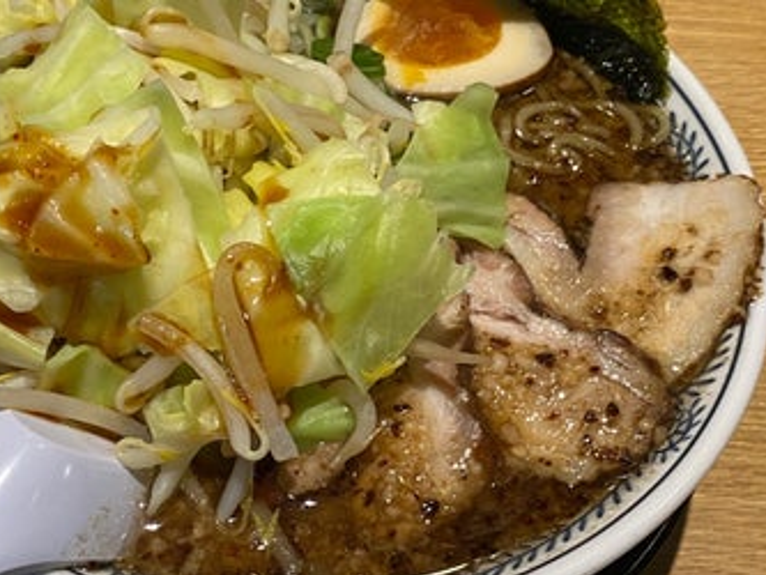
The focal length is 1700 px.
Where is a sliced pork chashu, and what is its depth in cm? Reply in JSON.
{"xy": [649, 263], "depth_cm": 41.6}
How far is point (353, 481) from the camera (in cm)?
38.6
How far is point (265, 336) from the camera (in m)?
0.364
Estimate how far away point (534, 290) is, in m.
0.414
